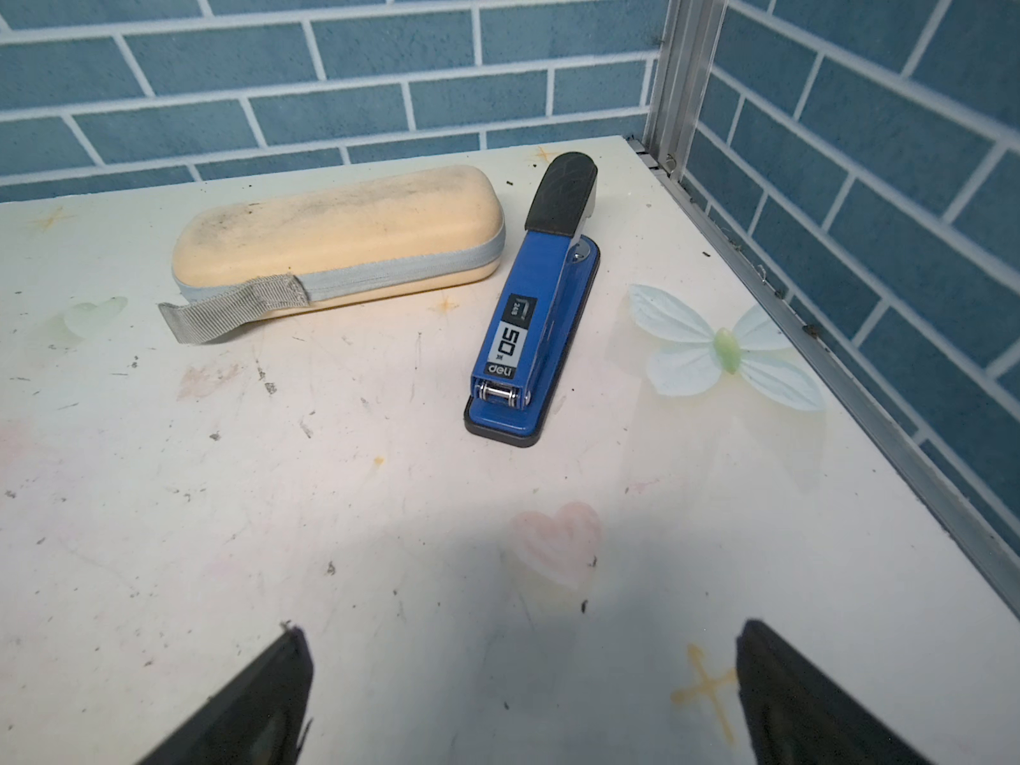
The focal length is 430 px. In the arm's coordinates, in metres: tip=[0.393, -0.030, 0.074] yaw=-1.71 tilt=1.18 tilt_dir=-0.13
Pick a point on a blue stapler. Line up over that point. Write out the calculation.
Blue stapler: pixel (533, 325)
Going straight down, the gripper lands at: (518, 695)
Error right in the image: about 0.008 m
Error up in the image: about 0.126 m
Image right, in the arm's axes = (cos(yaw), sin(yaw)) = (cos(-1.71), sin(-1.71)) = (-0.139, -0.990)
Image up, in the arm's axes = (-sin(yaw), cos(yaw)) = (0.990, -0.139)
Move = error right * image right + error up * image up = 0.008 * (-0.139, -0.990) + 0.126 * (0.990, -0.139) = (0.124, -0.025) m
Target = tip + move = (0.393, -0.030) + (0.124, -0.025) = (0.517, -0.055) m
Distance to move = sqrt(0.124^2 + (-0.025)^2) = 0.126 m
Lined up before the move (within 0.02 m)? 0.126 >= 0.02, so no
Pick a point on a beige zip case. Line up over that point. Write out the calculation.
Beige zip case: pixel (340, 238)
Going straight down, the gripper lands at: (518, 695)
Error right in the image: about -0.094 m
Error up in the image: about 0.183 m
Image right, in the arm's axes = (cos(yaw), sin(yaw)) = (cos(-1.71), sin(-1.71)) = (-0.139, -0.990)
Image up, in the arm's axes = (-sin(yaw), cos(yaw)) = (0.990, -0.139)
Move = error right * image right + error up * image up = -0.094 * (-0.139, -0.990) + 0.183 * (0.990, -0.139) = (0.194, 0.068) m
Target = tip + move = (0.393, -0.030) + (0.194, 0.068) = (0.587, 0.038) m
Distance to move = sqrt(0.194^2 + 0.068^2) = 0.206 m
Lined up before the move (within 0.02 m)? 0.206 >= 0.02, so no
